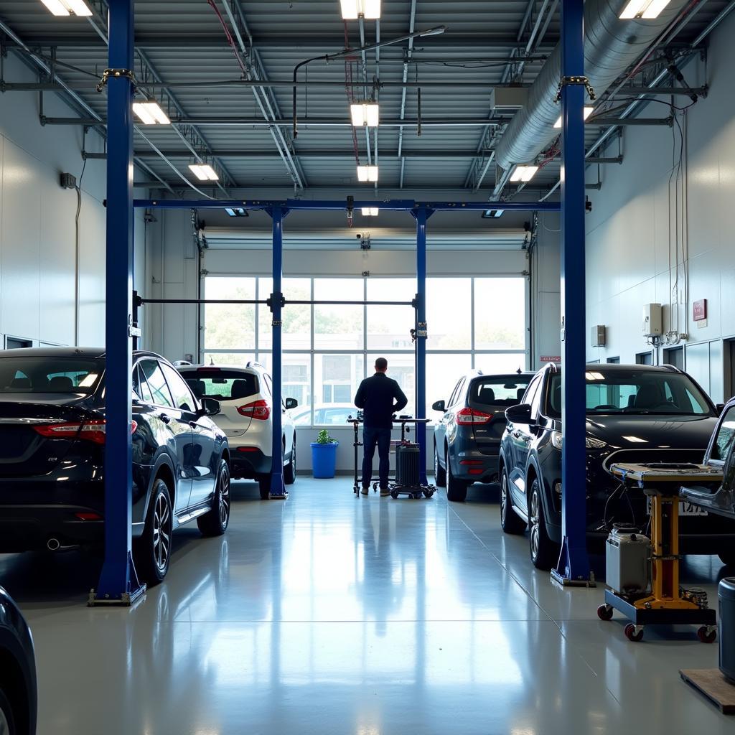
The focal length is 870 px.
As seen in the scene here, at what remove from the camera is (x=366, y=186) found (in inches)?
765

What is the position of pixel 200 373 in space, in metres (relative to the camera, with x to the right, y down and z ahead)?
(-2.14, 0.08, 11.19)

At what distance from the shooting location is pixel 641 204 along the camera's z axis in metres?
14.3

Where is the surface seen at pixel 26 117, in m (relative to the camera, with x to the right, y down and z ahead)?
(-4.99, -3.66, 12.76)

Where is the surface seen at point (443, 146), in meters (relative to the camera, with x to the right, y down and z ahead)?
(1.45, -4.20, 16.61)

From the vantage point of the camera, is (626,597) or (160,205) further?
(160,205)

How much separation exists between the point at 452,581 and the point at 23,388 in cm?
334

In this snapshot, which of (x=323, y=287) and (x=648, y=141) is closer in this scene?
(x=648, y=141)

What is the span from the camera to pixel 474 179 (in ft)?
61.4

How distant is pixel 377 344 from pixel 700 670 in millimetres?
15446

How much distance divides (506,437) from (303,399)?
1096 cm

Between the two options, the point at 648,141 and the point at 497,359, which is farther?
the point at 497,359

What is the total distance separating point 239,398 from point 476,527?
384 cm

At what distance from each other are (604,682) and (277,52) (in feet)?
33.7

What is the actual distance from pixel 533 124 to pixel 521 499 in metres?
6.00

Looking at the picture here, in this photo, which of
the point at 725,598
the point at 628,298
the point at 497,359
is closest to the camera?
the point at 725,598

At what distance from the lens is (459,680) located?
411 centimetres

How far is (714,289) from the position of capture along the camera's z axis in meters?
11.1

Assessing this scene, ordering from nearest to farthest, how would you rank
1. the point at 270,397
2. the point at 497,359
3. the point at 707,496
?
the point at 707,496
the point at 270,397
the point at 497,359

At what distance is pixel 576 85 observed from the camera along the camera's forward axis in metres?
6.40

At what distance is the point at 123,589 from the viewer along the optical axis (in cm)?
565

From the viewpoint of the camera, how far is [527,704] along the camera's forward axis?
3.76 m

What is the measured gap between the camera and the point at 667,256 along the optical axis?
12984 millimetres
